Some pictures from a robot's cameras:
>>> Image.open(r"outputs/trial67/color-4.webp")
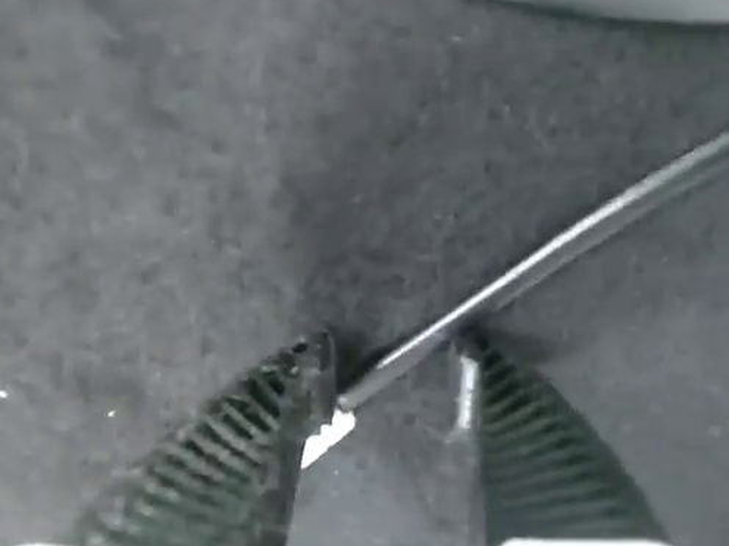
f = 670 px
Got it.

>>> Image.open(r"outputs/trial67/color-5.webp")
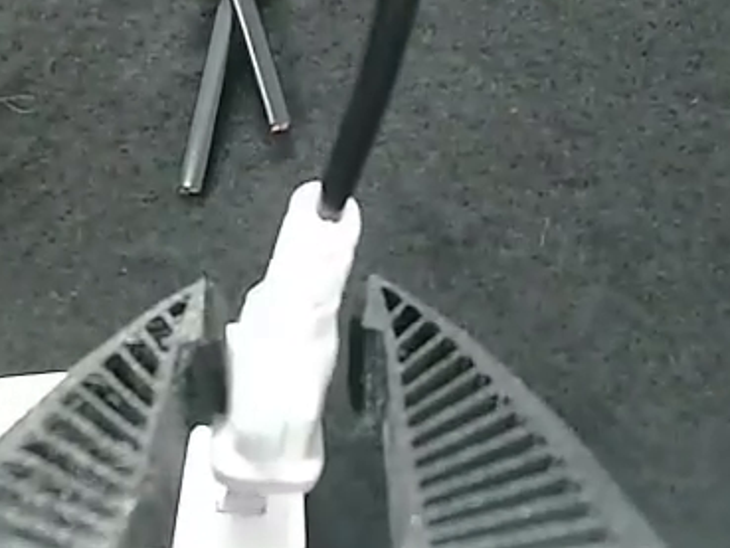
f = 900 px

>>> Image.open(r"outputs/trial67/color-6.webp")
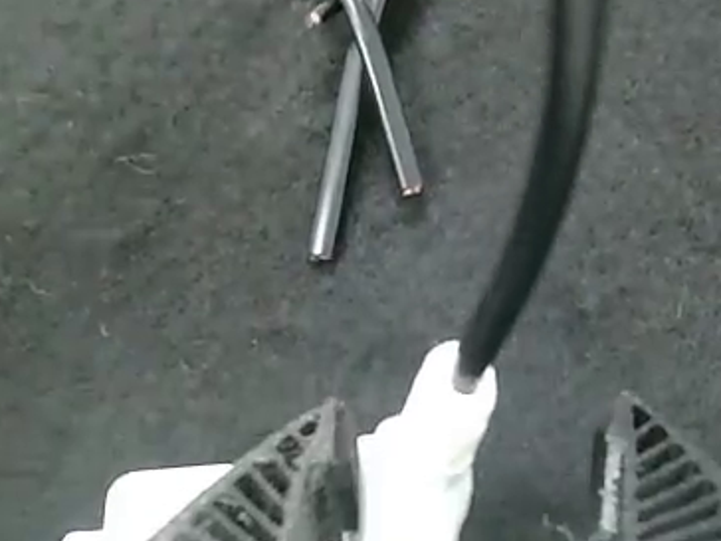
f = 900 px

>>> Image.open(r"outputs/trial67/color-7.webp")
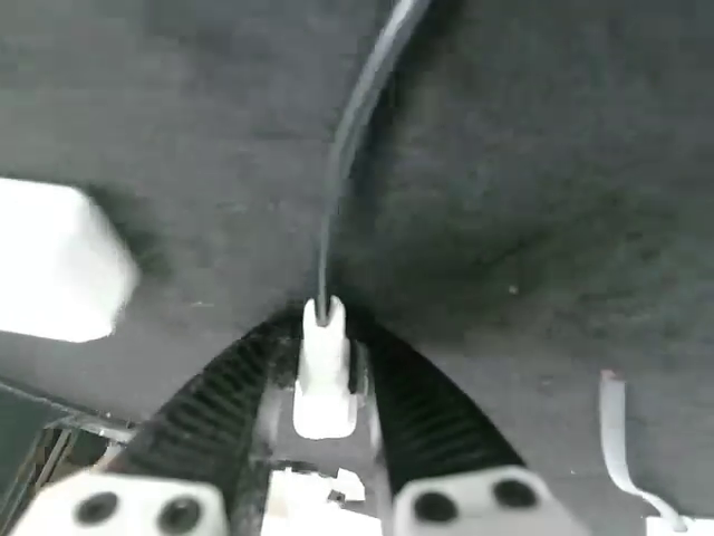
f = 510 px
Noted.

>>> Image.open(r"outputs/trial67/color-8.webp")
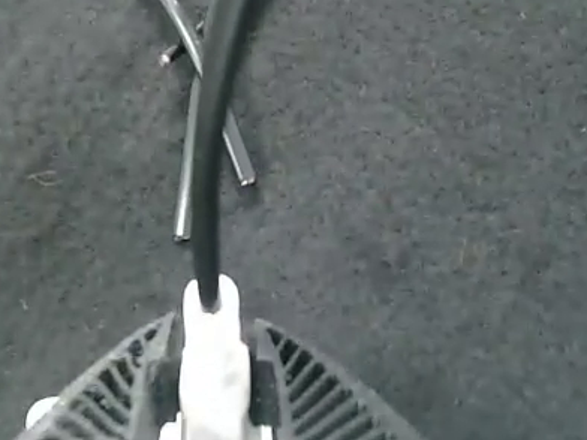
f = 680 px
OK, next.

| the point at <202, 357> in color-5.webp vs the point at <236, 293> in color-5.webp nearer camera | point at <202, 357> in color-5.webp |
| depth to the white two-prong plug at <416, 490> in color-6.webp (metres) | 0.12 |
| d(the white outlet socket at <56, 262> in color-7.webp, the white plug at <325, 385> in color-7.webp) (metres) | 0.06 |
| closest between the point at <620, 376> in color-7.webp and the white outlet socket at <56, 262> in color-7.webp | white outlet socket at <56, 262> in color-7.webp |
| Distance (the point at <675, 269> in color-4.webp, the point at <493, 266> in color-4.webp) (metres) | 0.03 |
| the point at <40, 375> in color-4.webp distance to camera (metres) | 0.14 |
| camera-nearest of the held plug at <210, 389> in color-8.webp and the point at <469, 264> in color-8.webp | held plug at <210, 389> in color-8.webp |
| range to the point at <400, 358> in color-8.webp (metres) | 0.15 |
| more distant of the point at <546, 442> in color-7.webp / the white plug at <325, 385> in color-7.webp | point at <546, 442> in color-7.webp |
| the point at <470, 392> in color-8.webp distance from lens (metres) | 0.15 |
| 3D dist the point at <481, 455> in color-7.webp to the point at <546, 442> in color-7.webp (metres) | 0.09 |
